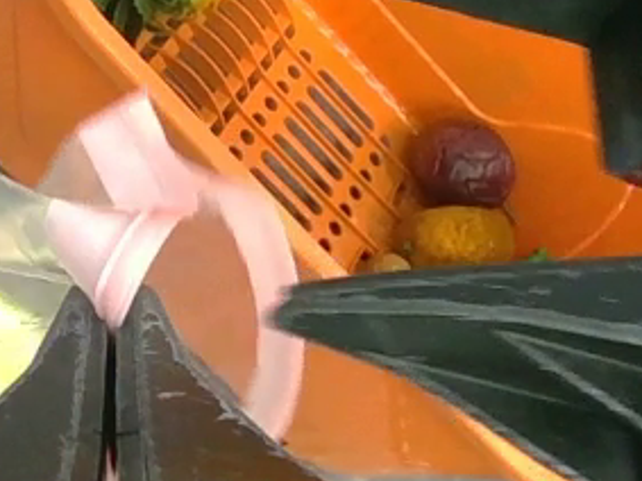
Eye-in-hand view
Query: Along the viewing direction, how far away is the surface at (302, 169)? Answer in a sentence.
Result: The camera is separated from the surface at (302, 169) by 23.2 inches.
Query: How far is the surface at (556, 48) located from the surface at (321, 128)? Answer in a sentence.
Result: The actual distance between the surface at (556, 48) and the surface at (321, 128) is close to 5.5 inches.
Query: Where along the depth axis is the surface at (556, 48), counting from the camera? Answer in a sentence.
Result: The camera is separated from the surface at (556, 48) by 23.1 inches.
